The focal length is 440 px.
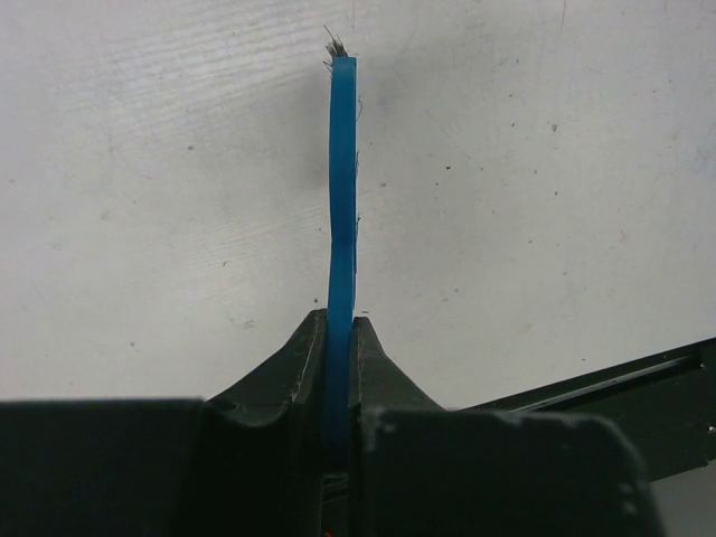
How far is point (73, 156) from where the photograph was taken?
0.267 m

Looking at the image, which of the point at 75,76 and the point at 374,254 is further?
the point at 374,254

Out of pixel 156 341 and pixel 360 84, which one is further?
pixel 156 341

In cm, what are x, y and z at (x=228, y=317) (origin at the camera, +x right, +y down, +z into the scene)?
(-9.3, 3.2, 32.4)

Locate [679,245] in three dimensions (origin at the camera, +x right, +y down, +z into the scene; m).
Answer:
(0.260, -0.022, 0.349)

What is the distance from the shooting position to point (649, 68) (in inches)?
11.42

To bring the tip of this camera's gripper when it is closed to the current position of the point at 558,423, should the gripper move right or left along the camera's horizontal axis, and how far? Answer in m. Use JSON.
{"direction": "right", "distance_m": 0.021}

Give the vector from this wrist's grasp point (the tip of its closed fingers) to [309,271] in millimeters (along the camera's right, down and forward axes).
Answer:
(-28, -19, 168)

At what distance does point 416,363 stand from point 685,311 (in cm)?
23.9

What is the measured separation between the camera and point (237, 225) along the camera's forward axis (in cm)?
29.8

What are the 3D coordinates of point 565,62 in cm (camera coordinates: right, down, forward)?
(13.6, -13.7, 28.2)

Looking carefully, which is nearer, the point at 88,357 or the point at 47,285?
the point at 47,285

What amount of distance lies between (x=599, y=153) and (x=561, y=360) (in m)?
0.176

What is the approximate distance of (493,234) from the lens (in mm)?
324

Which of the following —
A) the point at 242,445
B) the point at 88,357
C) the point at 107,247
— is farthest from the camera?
the point at 88,357

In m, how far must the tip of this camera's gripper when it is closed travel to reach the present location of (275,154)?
0.169

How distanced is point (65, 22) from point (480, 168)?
26.3 centimetres

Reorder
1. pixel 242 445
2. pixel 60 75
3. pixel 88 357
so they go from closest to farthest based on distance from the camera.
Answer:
pixel 242 445, pixel 60 75, pixel 88 357

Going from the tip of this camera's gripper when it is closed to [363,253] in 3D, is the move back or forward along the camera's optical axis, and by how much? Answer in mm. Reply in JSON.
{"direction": "forward", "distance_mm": 167}

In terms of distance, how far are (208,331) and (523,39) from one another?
0.291 m

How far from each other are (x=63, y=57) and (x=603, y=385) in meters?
0.478

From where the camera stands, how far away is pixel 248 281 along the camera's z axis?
1.032ft

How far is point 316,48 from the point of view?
26.1cm

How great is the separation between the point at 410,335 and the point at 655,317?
0.707 ft

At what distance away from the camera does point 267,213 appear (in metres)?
0.297

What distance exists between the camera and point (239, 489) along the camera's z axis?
1.79 inches

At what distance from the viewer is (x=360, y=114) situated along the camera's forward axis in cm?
27.9
